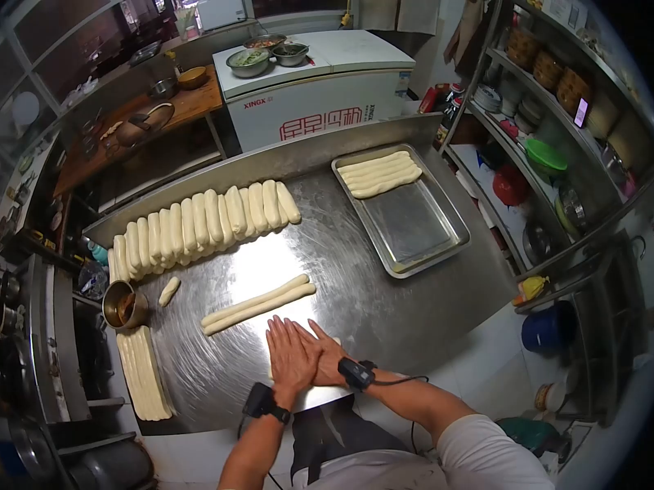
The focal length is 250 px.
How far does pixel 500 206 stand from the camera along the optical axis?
1532 millimetres

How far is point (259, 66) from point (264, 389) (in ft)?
4.080

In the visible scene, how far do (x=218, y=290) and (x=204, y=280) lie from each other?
51 mm

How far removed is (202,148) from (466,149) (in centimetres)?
191.3

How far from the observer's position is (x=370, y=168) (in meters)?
0.741

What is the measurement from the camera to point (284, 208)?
65.9 centimetres

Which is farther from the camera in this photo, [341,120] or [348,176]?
[341,120]

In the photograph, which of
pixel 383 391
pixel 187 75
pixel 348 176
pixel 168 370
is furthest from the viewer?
pixel 187 75

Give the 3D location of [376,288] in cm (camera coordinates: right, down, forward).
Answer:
(12.4, 10.7, 61.1)

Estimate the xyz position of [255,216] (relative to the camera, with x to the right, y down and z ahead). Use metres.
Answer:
(-0.185, -0.075, 0.628)

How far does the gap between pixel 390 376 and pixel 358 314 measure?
191 mm

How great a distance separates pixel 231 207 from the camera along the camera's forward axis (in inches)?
24.13

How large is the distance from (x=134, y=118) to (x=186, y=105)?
12.69 inches

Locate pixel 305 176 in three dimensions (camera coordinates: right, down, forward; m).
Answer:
(-0.063, -0.209, 0.742)

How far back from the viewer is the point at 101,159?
2.866 feet

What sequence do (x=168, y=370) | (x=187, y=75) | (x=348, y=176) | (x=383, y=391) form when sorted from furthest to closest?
(x=187, y=75) → (x=348, y=176) → (x=168, y=370) → (x=383, y=391)

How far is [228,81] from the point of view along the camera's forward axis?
0.944m

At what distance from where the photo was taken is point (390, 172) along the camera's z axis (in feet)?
2.417

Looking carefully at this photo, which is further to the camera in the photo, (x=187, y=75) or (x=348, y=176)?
(x=187, y=75)

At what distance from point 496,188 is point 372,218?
4.911 ft

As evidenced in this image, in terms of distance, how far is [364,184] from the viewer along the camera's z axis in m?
0.713

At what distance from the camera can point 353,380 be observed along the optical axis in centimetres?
42.2
